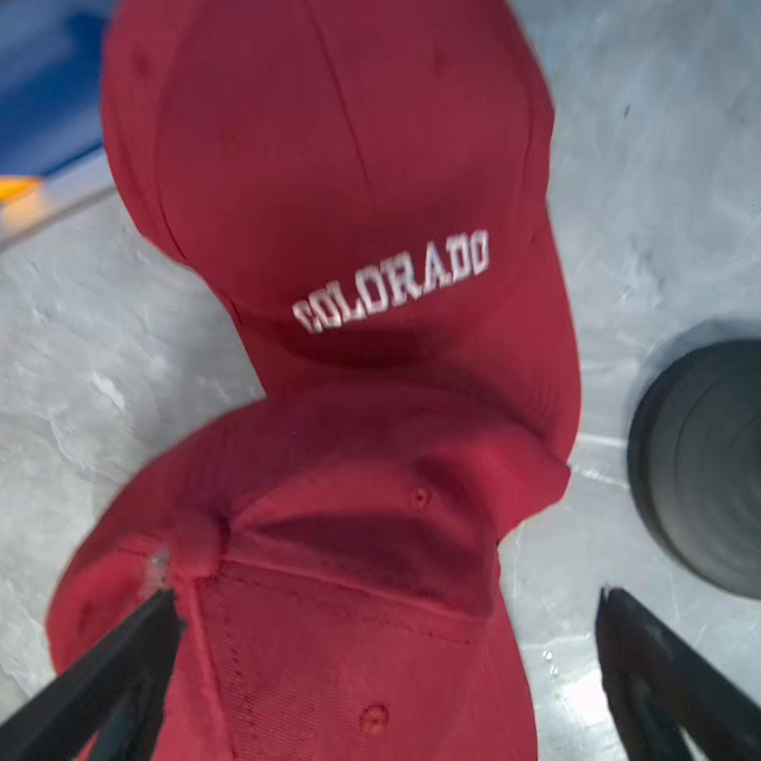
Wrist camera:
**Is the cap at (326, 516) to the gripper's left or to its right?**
Left.

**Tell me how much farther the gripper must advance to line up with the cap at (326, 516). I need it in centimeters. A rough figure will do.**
3 cm.

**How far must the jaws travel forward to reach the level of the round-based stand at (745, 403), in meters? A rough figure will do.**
0.11 m.

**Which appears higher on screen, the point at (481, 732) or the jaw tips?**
The jaw tips.

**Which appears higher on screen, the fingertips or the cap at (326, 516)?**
The cap at (326, 516).

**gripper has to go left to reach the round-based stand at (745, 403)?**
No.

